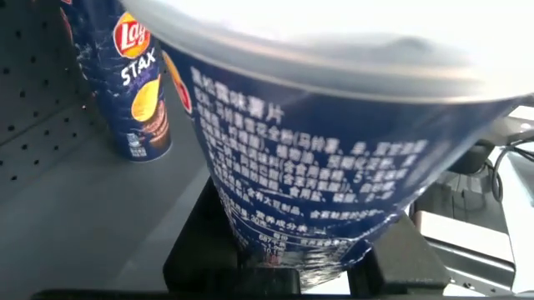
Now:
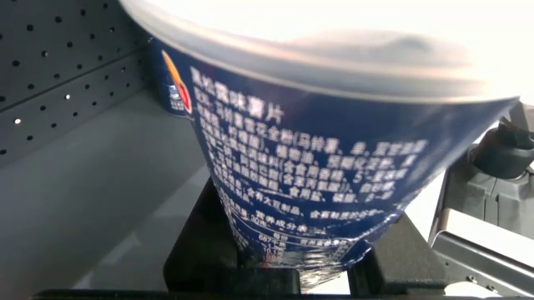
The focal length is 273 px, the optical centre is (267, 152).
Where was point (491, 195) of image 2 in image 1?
[457, 191]
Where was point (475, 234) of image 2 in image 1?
[447, 234]
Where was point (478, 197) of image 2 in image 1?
[446, 195]
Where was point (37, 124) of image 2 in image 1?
out of view
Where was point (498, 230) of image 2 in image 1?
[469, 226]
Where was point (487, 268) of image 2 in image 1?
[463, 266]
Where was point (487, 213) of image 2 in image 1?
[455, 210]
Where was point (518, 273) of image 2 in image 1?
[490, 267]
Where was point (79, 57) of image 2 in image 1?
[10, 118]
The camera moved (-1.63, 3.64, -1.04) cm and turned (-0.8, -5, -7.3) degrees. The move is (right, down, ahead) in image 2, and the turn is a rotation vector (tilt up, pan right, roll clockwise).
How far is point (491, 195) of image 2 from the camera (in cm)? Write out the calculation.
Match in image 1: (457, 191)
Lens distortion: small
Corrected for the turn = (457, 191) rotated by (0.8, 5, 7.3) degrees = (487, 217)
Disparity in y = 217 - 195 = 22 px
Pixels from centre = 217 - 152 = 65 px
Depth = (focal length * move down - pixels from centre * move ahead) / disparity = (273 * 3.64 - 65 * (-1.04)) / 22 = (993.72 - (-67.6)) / 22 = 1061.32 / 22 = 48.2 cm
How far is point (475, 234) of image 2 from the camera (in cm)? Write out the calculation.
Match in image 1: (447, 234)
Lens distortion: small
Corrected for the turn = (447, 234) rotated by (0.8, 5, 7.3) degrees = (470, 260)
Disparity in y = 260 - 234 = 26 px
Pixels from centre = 260 - 152 = 108 px
Depth = (focal length * move down - pixels from centre * move ahead) / disparity = (273 * 3.64 - 108 * (-1.04)) / 26 = (993.72 - (-112.32)) / 26 = 1106.04 / 26 = 42.5 cm
